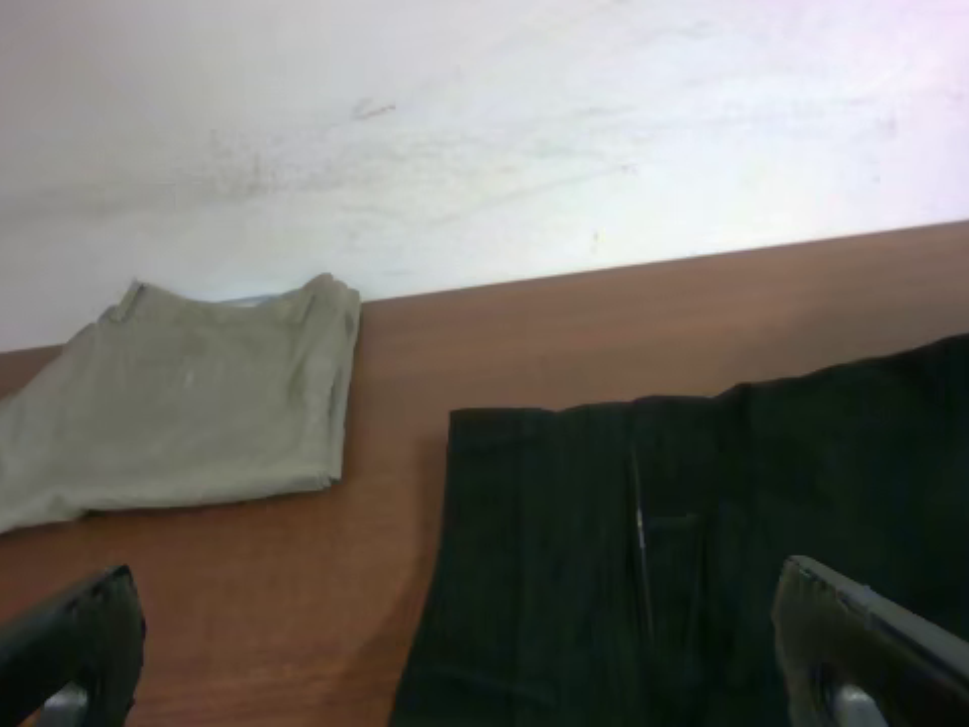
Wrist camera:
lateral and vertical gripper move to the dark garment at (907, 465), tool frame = right 24 cm, down 13 cm
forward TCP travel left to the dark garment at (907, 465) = 21 cm
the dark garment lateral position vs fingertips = right 24 cm
